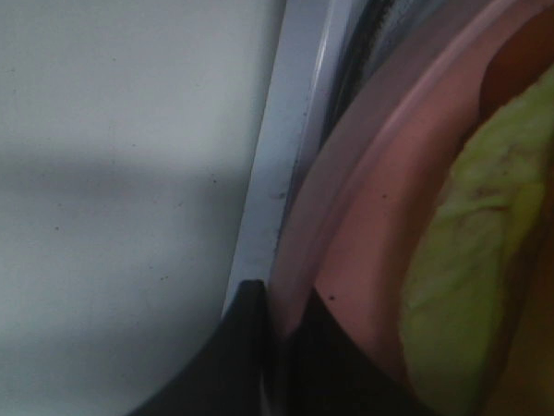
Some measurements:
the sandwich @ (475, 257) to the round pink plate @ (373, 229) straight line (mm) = 31
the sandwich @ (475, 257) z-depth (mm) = 129
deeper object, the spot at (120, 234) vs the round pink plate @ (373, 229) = spot at (120, 234)
